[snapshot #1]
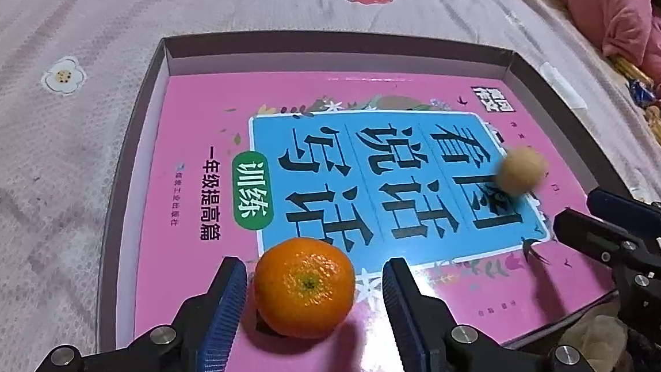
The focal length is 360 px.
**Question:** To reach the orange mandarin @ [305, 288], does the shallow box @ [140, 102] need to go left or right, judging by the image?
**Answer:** Right.

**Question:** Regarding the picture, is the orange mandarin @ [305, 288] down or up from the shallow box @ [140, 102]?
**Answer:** Down.

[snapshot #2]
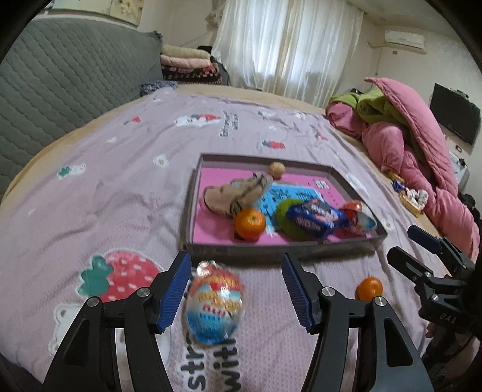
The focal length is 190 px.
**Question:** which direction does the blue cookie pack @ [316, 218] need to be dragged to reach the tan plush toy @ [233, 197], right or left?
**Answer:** Left.

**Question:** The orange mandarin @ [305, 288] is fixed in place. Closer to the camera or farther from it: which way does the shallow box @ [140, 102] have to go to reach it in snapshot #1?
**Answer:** Closer.

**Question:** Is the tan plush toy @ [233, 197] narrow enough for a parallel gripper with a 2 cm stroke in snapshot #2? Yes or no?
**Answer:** No.

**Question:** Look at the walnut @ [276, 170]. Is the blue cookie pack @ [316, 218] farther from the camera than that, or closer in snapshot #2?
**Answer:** Closer.

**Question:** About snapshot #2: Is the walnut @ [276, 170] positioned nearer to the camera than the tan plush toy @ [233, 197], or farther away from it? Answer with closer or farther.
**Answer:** Farther.

